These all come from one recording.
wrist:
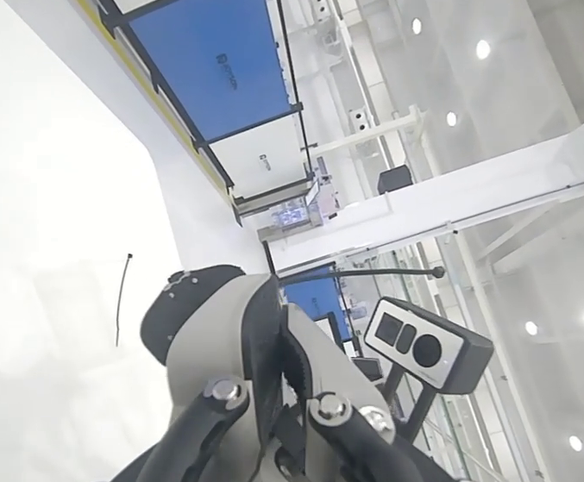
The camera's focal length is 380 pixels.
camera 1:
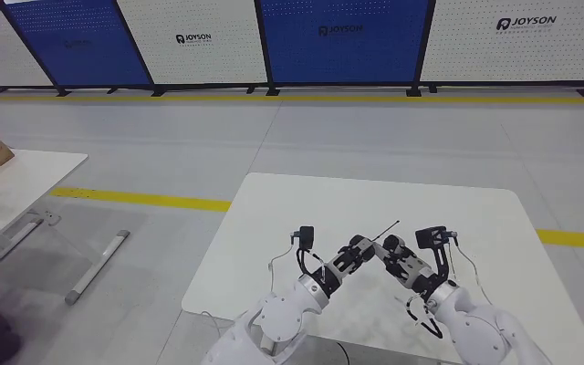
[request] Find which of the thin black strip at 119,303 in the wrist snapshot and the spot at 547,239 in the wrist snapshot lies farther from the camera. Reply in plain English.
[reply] Of the thin black strip at 119,303 in the wrist snapshot and the spot at 547,239 in the wrist snapshot, the one sitting further away is the spot at 547,239 in the wrist snapshot.
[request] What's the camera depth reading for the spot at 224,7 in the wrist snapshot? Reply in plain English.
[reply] The distance from the camera to the spot at 224,7 in the wrist snapshot is 191.3 cm.
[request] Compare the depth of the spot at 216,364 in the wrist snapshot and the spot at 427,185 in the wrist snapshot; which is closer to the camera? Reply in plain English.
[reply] Measured from the camera, the closer of the spot at 216,364 in the wrist snapshot and the spot at 427,185 in the wrist snapshot is the spot at 216,364 in the wrist snapshot.
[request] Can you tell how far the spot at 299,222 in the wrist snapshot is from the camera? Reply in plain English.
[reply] From where the picture was taken, the spot at 299,222 in the wrist snapshot is about 374.7 cm away.
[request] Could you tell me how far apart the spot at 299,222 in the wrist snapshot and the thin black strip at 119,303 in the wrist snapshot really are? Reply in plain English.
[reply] The actual distance between the spot at 299,222 in the wrist snapshot and the thin black strip at 119,303 in the wrist snapshot is close to 334.8 cm.
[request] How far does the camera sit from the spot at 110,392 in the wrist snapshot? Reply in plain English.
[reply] The camera is separated from the spot at 110,392 in the wrist snapshot by 34.9 cm.
